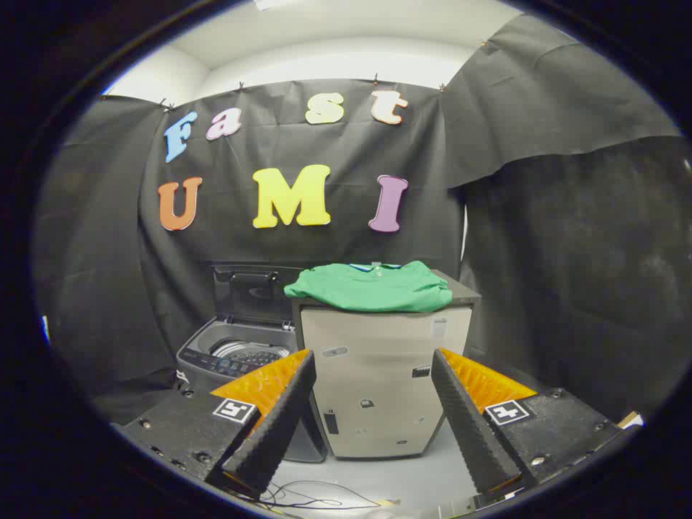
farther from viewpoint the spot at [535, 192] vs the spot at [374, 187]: spot at [374, 187]
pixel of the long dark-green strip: Long dark-green strip not visible.
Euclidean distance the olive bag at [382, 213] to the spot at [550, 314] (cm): No olive bag in view.
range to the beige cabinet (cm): 47
